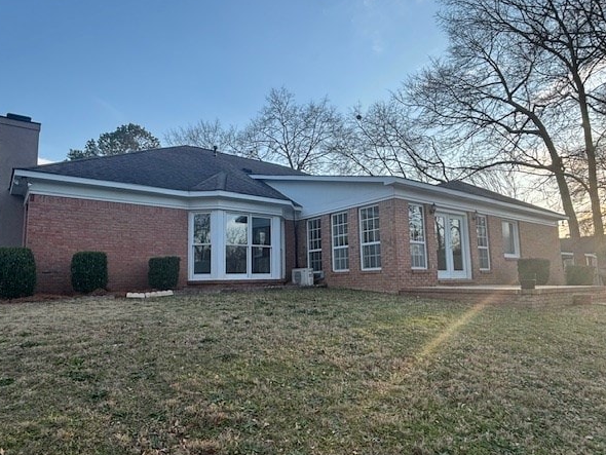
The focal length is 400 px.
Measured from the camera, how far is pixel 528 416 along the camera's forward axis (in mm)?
3344

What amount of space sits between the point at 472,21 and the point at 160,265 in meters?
16.0

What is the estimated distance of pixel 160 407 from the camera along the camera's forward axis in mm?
3074

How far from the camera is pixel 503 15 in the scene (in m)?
16.4

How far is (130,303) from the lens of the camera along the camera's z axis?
26.2 feet

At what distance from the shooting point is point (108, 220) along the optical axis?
1062 centimetres

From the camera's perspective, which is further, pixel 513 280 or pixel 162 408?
pixel 513 280

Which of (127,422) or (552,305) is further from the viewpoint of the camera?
(552,305)

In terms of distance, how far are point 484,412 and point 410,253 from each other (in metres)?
7.91

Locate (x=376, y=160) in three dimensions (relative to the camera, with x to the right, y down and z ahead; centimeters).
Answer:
(510, -463, 2832)

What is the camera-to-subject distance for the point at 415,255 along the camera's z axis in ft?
37.3

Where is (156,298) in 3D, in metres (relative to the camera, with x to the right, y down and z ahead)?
(-3.32, 1.61, 9.09)

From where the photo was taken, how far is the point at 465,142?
19975 millimetres

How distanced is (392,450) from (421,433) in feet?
1.19

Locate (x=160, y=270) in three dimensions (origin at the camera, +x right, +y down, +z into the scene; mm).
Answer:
(-3634, 1103, 10253)

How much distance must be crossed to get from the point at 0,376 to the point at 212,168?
11.8m

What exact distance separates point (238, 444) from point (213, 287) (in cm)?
903

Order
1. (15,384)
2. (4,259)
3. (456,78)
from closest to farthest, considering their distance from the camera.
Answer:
(15,384), (4,259), (456,78)

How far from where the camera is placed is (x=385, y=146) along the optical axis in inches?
1076

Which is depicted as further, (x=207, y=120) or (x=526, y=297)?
(x=207, y=120)

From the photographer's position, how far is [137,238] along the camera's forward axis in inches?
434

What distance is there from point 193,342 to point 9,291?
604 cm

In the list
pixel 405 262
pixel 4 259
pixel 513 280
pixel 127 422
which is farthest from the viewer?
pixel 513 280
